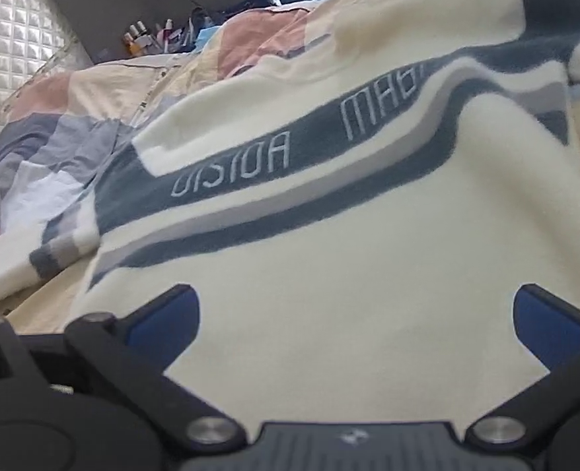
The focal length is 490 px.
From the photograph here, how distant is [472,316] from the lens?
0.245 metres

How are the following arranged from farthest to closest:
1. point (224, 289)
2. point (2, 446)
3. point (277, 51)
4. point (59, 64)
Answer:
point (59, 64) → point (277, 51) → point (224, 289) → point (2, 446)

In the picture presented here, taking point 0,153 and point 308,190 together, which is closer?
point 308,190

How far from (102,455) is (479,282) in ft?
0.781

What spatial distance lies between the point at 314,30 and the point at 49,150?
21.23 inches

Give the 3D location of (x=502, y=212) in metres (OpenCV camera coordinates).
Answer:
(0.126, -0.012, 0.272)

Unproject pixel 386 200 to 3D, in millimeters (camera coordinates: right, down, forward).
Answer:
(70, -25, 348)

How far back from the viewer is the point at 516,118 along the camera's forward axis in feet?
0.821

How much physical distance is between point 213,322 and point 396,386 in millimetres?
148

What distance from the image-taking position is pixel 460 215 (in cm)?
29.4

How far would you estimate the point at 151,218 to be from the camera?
0.498m

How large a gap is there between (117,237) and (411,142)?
1.055 feet

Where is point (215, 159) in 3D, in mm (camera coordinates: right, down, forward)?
(-84, -83, 535)

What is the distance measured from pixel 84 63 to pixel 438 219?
1354 mm

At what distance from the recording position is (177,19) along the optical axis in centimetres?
161.2

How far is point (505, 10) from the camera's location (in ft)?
1.321

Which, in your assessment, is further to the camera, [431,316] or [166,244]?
[166,244]

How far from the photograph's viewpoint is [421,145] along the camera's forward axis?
0.361m

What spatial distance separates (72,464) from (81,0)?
5.428ft

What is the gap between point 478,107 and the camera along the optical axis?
0.928 ft

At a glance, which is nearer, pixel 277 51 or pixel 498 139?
pixel 498 139

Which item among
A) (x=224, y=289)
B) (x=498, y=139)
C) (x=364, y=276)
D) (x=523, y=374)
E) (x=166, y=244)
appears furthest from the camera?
(x=166, y=244)

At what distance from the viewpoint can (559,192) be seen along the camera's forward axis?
203 mm
